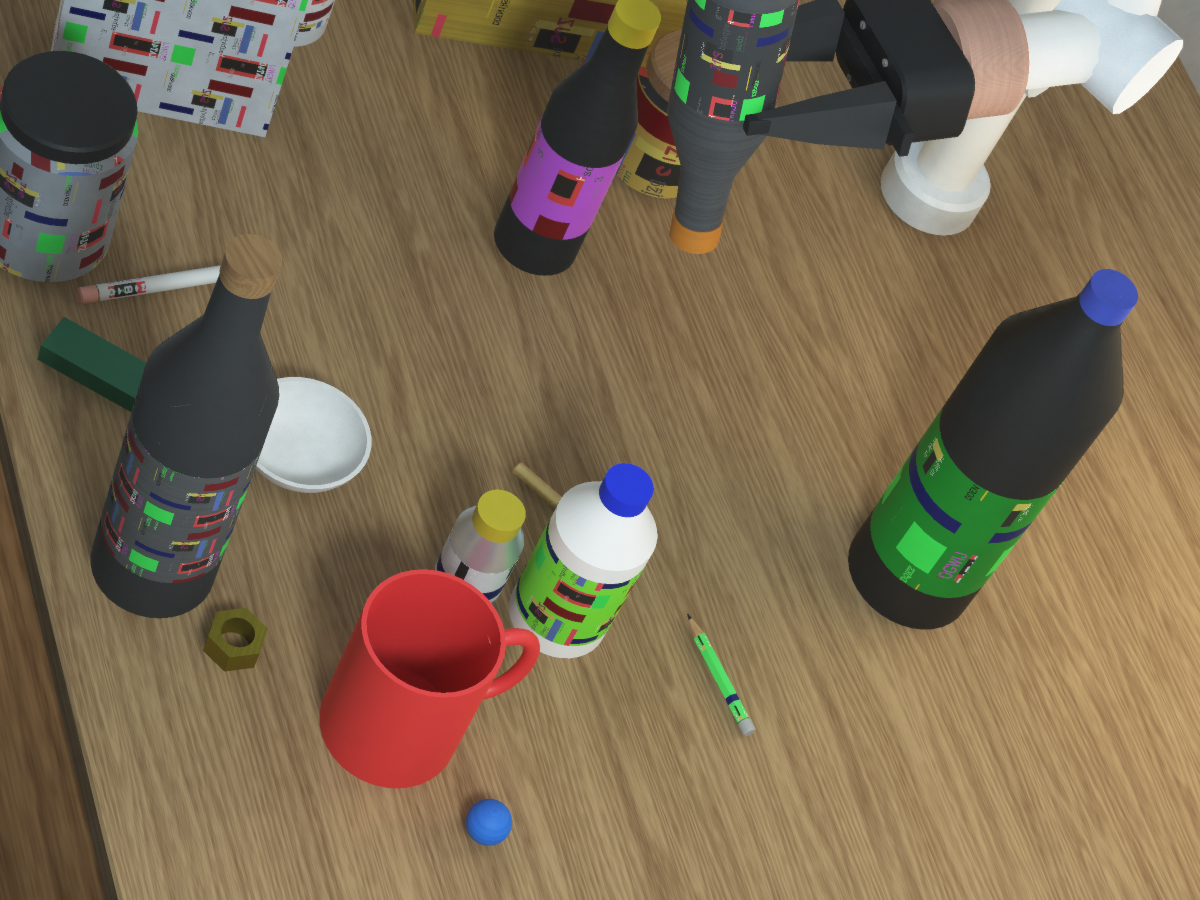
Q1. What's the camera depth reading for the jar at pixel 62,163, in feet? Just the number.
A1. 5.5

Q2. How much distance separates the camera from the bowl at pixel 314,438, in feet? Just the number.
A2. 5.8

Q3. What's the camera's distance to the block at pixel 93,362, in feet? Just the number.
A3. 5.7

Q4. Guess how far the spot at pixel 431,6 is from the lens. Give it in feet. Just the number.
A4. 6.5

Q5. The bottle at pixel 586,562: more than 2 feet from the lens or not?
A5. Yes

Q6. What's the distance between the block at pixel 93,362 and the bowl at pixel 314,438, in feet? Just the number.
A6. 0.5

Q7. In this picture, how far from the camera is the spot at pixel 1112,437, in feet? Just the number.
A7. 6.5

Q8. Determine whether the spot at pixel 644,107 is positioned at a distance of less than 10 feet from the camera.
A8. Yes

